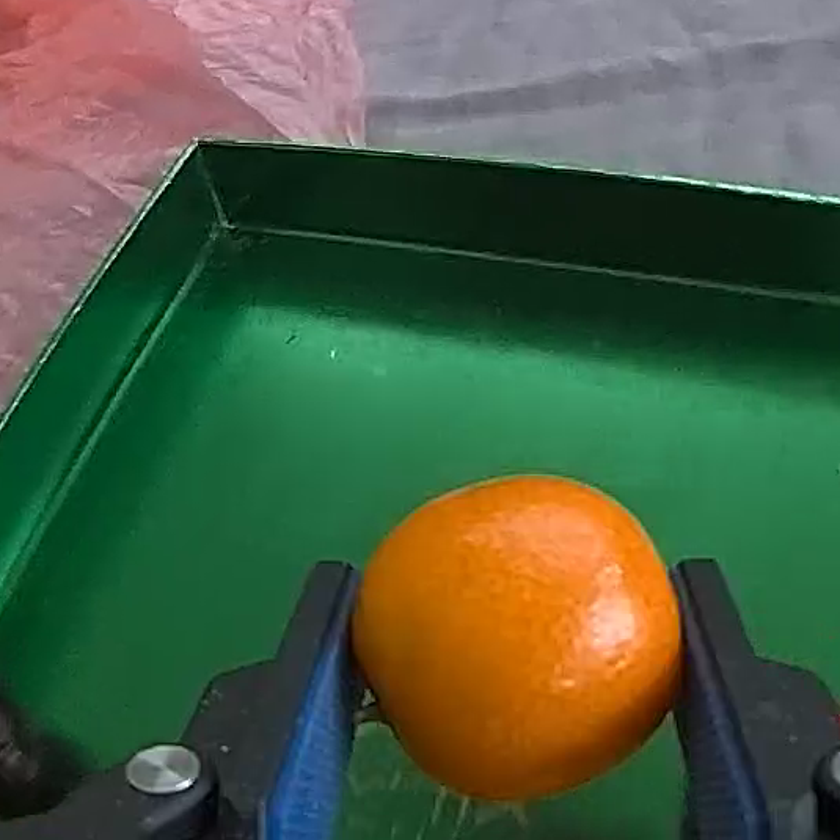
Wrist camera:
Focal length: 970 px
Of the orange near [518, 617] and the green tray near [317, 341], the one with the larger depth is the green tray.
